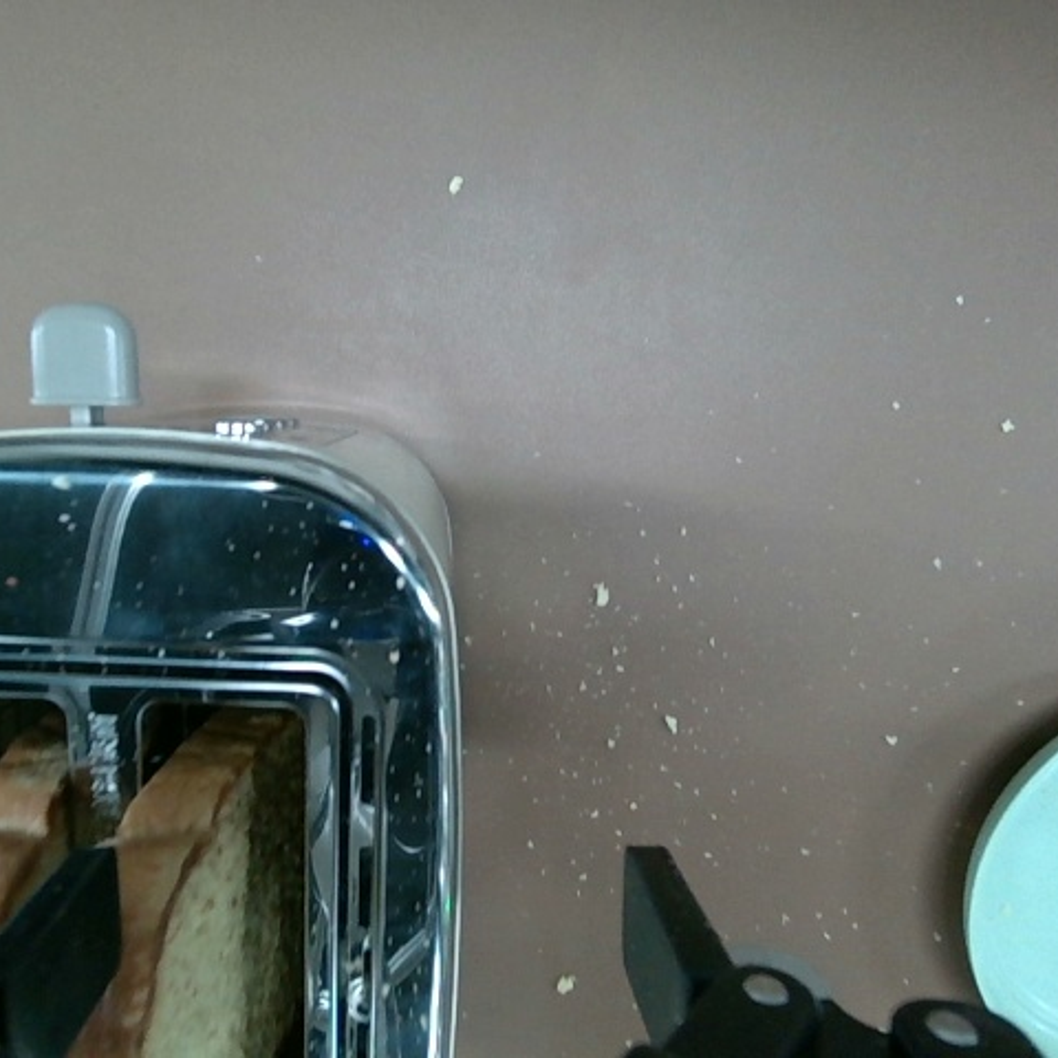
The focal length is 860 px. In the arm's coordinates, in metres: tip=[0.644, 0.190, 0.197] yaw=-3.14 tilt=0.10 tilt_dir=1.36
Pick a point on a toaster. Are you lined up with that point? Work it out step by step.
Toaster: pixel (128, 583)
Spot straight below the gripper: (382, 807)
Gap right in the picture ≈ -0.051 m
Gap up in the picture ≈ 0.051 m
Picture right, in the arm's axes = (cos(yaw), sin(yaw)) = (cos(-3.14), sin(-3.14)) = (-1.000, -0.002)
Picture up, in the arm's axes = (-sin(yaw), cos(yaw)) = (0.002, -1.000)
Move = gap right * picture right + gap up * picture up = -0.051 * (-1.000, -0.002) + 0.051 * (0.002, -1.000) = (0.051, -0.051) m
New position = tip + move = (0.644, 0.190) + (0.051, -0.051) = (0.695, 0.139) m
Distance to move = sqrt(0.051^2 + (-0.051)^2) = 0.072 m
Lined up (within 0.02 m)? 0.072 >= 0.02, so no
